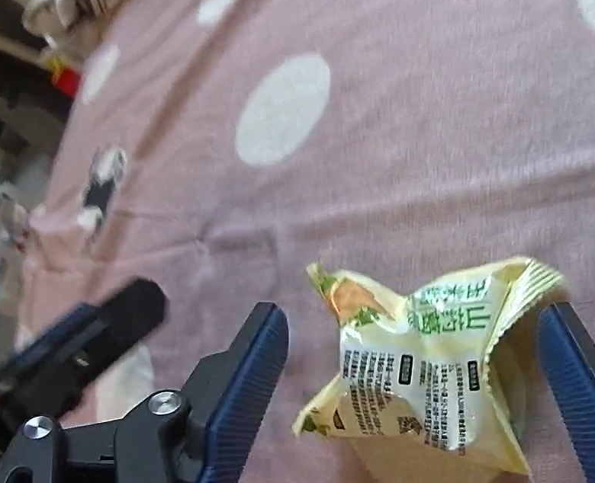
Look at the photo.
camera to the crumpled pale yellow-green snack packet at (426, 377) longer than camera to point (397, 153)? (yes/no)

No

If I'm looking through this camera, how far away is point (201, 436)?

Its depth is about 8.0 cm.

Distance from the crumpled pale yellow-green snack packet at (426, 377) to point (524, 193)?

It's about 7.8 cm.

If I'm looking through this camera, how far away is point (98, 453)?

Looks like 7.8 cm.

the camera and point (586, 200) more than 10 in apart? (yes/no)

No

